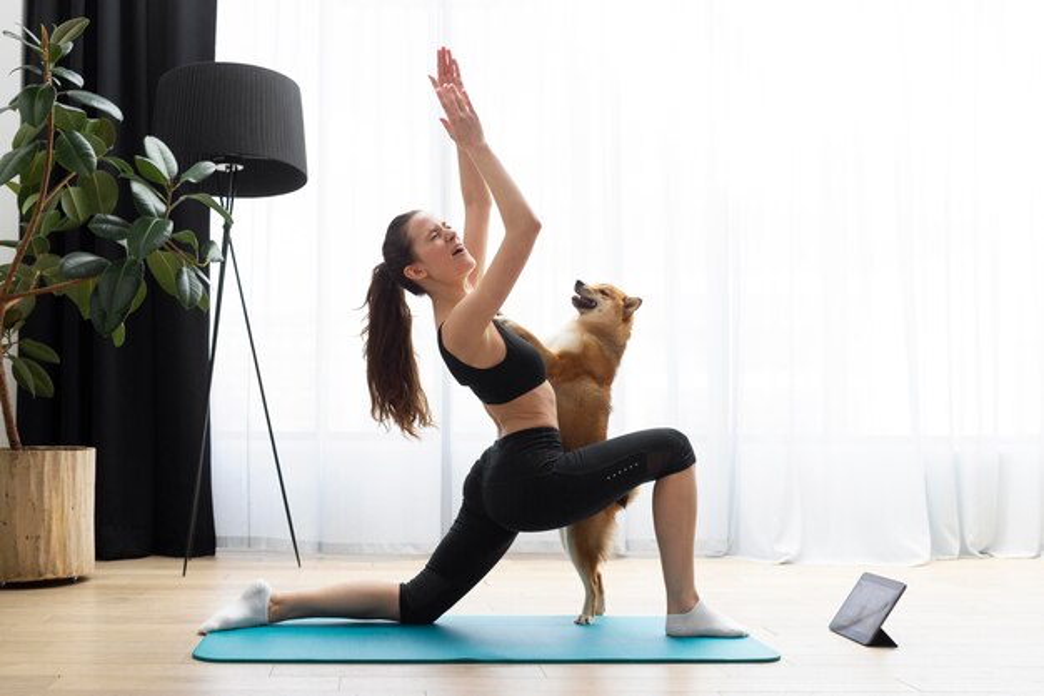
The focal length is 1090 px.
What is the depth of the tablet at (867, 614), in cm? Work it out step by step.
Edges: (879, 575), (860, 645)
Physical span ≈ 16.3 cm
Span in pixels = √((879 − 860)² + (645 − 575)²) = 73 px
Distance from the camera = focal length × physical span / span in pixels = 1090 × 16.3 / 73 = 243.4 cm
